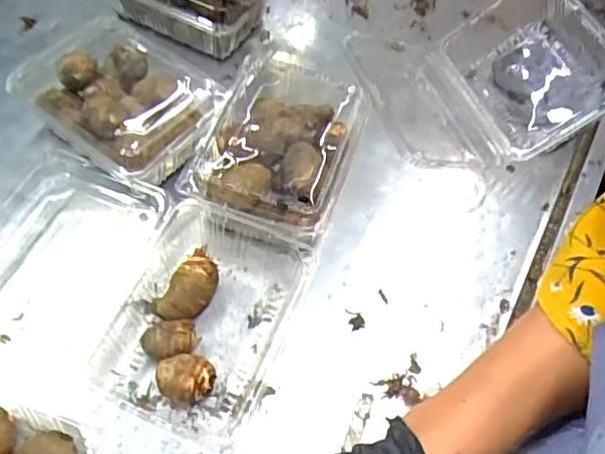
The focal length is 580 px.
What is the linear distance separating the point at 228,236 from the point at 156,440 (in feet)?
0.576

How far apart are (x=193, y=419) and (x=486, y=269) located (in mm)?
288

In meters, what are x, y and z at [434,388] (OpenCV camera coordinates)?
(0.106, 0.129, 0.467)

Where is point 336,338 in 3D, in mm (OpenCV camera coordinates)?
(29, 94, 487)

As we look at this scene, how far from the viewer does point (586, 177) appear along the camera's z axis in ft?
1.811

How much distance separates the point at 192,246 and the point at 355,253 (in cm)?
15.0

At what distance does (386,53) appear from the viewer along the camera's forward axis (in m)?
0.632

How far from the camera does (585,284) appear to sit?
34.9 cm

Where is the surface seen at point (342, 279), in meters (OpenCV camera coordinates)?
(0.035, 0.047, 0.512)

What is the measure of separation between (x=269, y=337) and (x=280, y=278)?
55mm

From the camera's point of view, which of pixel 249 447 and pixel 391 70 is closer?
pixel 249 447

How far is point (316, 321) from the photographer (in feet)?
1.612

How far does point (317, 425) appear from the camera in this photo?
446 millimetres

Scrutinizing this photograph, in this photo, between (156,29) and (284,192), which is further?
(156,29)

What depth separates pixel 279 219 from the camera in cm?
47.6

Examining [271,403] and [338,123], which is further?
[338,123]

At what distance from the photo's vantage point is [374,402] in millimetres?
459

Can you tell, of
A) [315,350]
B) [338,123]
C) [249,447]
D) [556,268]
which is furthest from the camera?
[338,123]

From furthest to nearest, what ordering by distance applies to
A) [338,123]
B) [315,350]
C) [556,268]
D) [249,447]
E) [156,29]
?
[156,29] > [338,123] > [315,350] > [249,447] > [556,268]

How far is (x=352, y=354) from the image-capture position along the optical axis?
1.575ft

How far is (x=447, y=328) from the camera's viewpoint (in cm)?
49.6

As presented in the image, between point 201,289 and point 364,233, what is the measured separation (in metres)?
0.171
